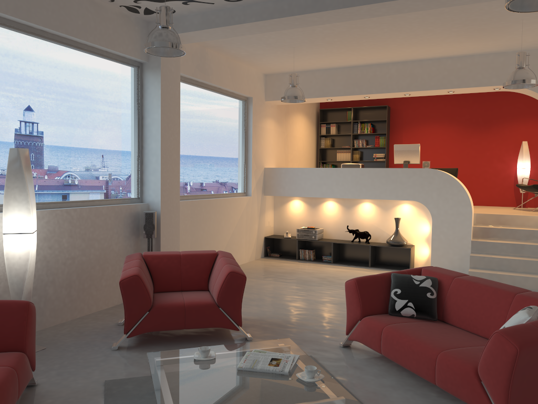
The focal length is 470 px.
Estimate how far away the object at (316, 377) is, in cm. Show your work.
Opposite edges: (296, 374), (324, 376)
True size ≈ 17.8 cm
Size in pixels = √((324 - 296)² + (376 - 374)²) = 28 px
Depth = focal length × true size / size in pixels = 470 × 17.8 / 28 = 298.8 cm
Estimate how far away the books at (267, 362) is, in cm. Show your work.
Opposite edges: (241, 359), (295, 365)
True size ≈ 36.5 cm
Size in pixels = √((295 - 241)² + (365 - 359)²) = 54 px
Depth = focal length × true size / size in pixels = 470 × 36.5 / 54 = 317.7 cm
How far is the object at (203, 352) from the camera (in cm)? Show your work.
Opposite edges: (194, 354), (215, 353)
True size ≈ 15.1 cm
Size in pixels = √((215 - 194)² + (354 - 353)²) = 21 px
Depth = focal length × true size / size in pixels = 470 × 15.1 / 21 = 338.0 cm
